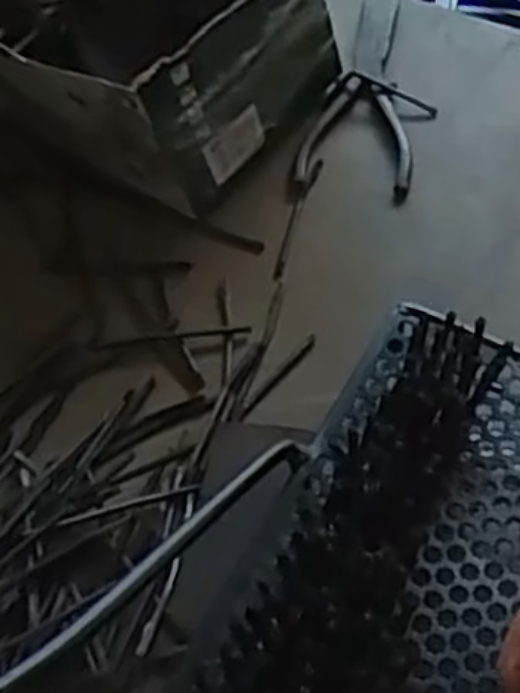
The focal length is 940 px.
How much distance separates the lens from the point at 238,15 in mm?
579

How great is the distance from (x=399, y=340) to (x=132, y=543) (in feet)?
0.591

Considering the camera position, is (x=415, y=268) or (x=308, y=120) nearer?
(x=415, y=268)

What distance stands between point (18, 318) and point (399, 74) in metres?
0.315

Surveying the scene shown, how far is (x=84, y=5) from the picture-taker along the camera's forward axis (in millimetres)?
767

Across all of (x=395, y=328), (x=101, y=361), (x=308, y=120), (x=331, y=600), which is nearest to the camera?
(x=331, y=600)

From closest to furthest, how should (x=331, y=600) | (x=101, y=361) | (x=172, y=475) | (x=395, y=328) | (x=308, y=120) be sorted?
1. (x=331, y=600)
2. (x=395, y=328)
3. (x=172, y=475)
4. (x=101, y=361)
5. (x=308, y=120)

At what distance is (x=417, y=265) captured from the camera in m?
0.594

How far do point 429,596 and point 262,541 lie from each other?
0.251 feet

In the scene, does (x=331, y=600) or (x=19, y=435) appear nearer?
(x=331, y=600)

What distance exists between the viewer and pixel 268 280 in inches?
24.01

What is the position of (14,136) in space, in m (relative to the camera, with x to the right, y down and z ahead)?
(-0.176, -0.152, 0.736)

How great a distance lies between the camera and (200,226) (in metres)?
0.642

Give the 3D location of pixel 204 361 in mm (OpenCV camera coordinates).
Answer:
(-32, 10, 582)

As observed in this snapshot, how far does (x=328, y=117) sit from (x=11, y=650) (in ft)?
1.344

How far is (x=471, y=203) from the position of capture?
624mm

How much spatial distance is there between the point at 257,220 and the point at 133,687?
310 mm

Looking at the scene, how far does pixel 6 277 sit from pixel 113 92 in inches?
6.04

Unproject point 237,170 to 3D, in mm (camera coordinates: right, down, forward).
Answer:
(-13, -116, 647)

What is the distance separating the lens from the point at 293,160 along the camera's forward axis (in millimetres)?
659

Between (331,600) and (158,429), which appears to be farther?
(158,429)

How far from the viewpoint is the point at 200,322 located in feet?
1.956

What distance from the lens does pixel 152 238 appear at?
645 millimetres
